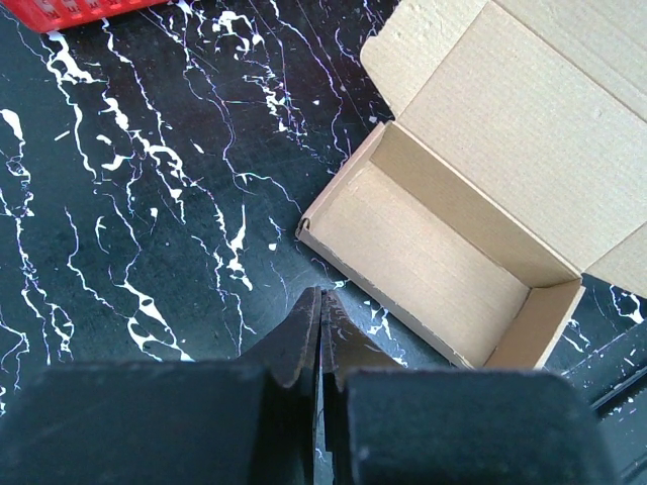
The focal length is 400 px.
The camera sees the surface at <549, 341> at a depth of 26 centimetres.
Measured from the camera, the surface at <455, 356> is 27 centimetres away.
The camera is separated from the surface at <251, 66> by 32 centimetres.
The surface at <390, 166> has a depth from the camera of 31 centimetres.
